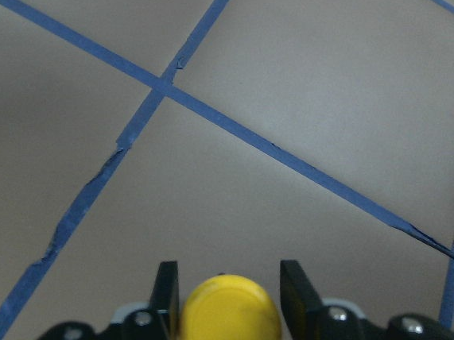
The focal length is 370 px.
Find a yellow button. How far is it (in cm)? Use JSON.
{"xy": [228, 307], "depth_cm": 13.5}
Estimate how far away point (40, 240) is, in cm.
20.4
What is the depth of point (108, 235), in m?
0.21
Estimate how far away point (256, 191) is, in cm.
24.4
